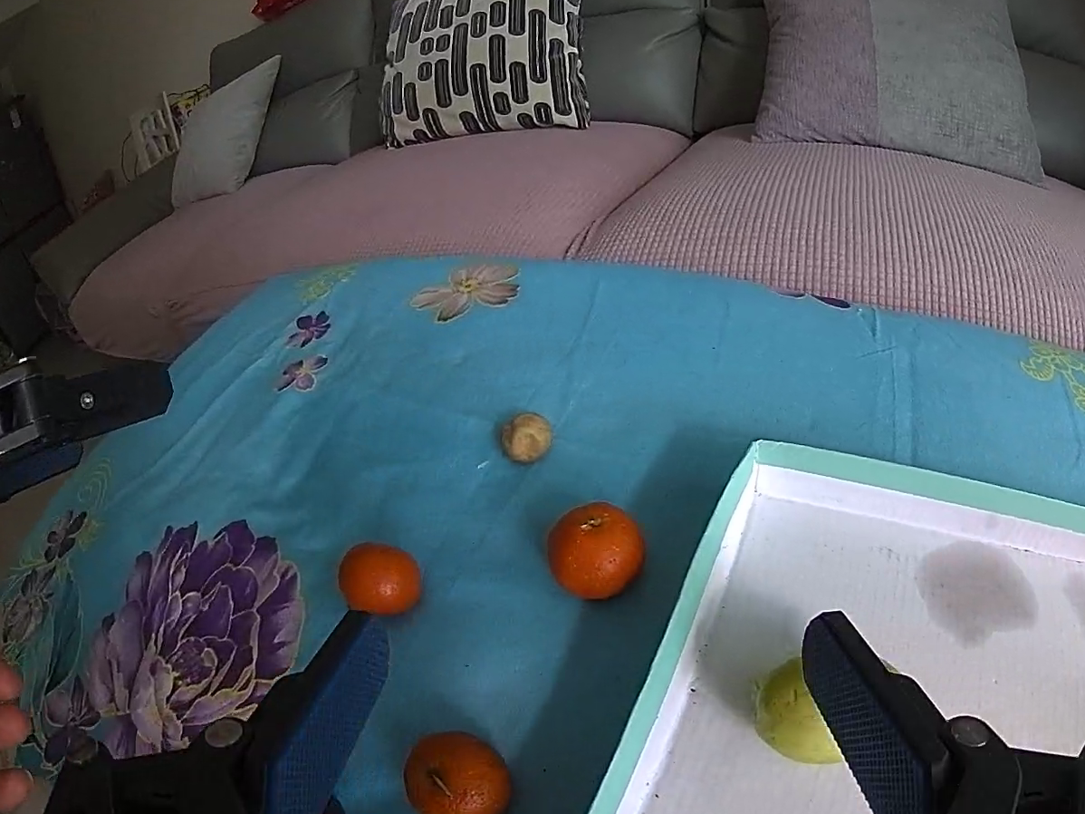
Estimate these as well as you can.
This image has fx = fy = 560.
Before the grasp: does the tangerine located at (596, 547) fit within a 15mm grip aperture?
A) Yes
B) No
B) No
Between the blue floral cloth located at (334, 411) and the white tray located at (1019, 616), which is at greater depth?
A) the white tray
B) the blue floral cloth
B) the blue floral cloth
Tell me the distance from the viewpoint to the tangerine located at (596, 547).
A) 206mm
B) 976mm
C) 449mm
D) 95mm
A) 206mm
